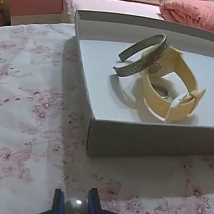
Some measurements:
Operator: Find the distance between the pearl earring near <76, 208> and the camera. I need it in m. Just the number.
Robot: 0.107
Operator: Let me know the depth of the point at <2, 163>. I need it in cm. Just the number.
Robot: 13.0
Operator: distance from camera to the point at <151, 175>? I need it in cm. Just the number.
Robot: 14.3
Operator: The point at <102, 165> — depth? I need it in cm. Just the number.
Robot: 14.3
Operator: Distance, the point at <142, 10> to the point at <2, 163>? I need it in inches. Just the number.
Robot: 60.1
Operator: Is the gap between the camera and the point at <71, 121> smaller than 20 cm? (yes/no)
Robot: Yes
